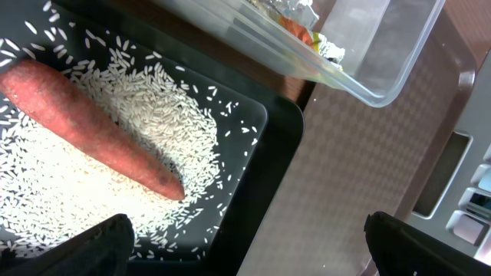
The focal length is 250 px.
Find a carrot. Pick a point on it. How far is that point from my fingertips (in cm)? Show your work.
Where the fingertips would meet: at (244, 226), depth ≈ 9.5 cm
Carrot: at (91, 131), depth ≈ 14.2 cm
Ahead = object depth - fingertip depth = 14.2 - 9.5 = 4.7 cm
Right of the fingertips ≈ -8.9 cm
Down from the fingertips ≈ -3.8 cm
Straight-line distance = √(ahead² + right² + down²) = √(4.7² + (-8.9)² + (-3.8)²) = 10.8 cm
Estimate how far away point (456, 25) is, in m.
0.34
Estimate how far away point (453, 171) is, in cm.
39.4
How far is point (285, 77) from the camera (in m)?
0.23
